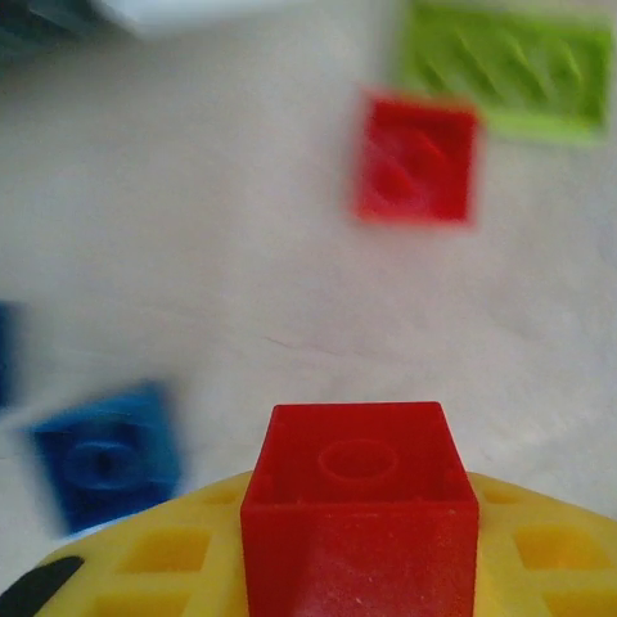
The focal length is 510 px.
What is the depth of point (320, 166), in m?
0.152
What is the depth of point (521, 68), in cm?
14.5
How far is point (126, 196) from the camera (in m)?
0.146
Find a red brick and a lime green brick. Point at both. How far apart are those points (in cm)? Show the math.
Red brick: at (360, 514), depth ≈ 6.6 cm
Lime green brick: at (508, 67), depth ≈ 14.5 cm
Offset in the image plane ≈ 10.6 cm
Depth offset = 14.5 − 6.6 = 7.9 cm
Straight-line distance = √(offset in the image plane² + depth offset²) = √(10.6² + 7.9²) = 13.2 cm
